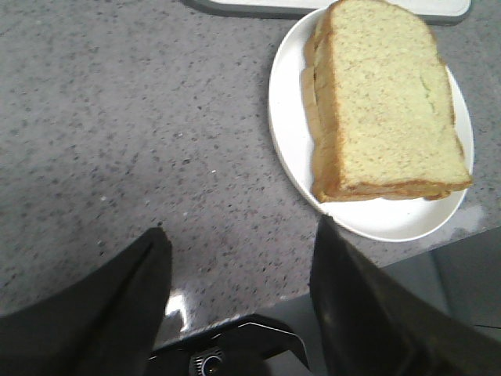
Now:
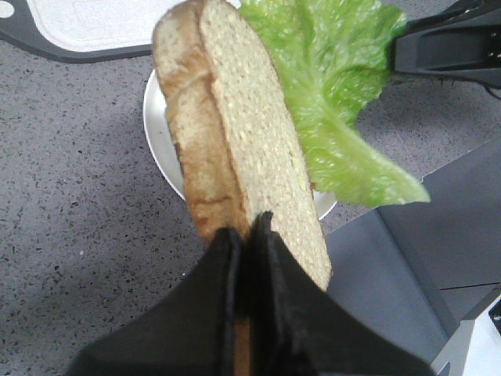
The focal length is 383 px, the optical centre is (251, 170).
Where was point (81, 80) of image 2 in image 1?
[212, 32]
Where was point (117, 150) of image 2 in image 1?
[234, 113]
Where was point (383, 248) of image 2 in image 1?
[425, 270]
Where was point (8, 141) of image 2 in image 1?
[134, 81]
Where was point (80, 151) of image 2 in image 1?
[199, 107]
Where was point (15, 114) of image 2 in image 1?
[145, 55]
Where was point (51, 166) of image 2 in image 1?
[170, 117]
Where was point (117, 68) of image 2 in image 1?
[248, 27]
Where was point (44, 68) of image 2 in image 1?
[179, 13]
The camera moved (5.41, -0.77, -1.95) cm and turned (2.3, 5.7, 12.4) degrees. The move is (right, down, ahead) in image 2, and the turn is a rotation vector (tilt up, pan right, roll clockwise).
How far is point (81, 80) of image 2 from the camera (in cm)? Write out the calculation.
Match in image 1: (212, 32)
Lens distortion: small
Corrected for the turn = (212, 32) rotated by (-2.3, -5.7, -12.4) degrees = (147, 62)
Disparity in x = 147 - 81 = 66 px
Pixels from centre = 147 - 251 = -104 px
Depth = (focal length * move right - pixels from centre * move ahead) / disparity = (383 * 5.41 - (-104) * (-1.95)) / 66 = (2072.03 - 202.8) / 66 = 1869.23 / 66 = 28.3 cm
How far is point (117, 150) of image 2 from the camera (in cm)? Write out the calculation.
Match in image 1: (234, 113)
Lens distortion: small
Corrected for the turn = (234, 113) rotated by (-2.3, -5.7, -12.4) degrees = (186, 137)
Disparity in x = 186 - 117 = 69 px
Pixels from centre = 186 - 251 = -65 px
Depth = (focal length * move right - pixels from centre * move ahead) / disparity = (383 * 5.41 - (-65) * (-1.95)) / 69 = (2072.03 - 126.75) / 69 = 1945.28 / 69 = 28.2 cm
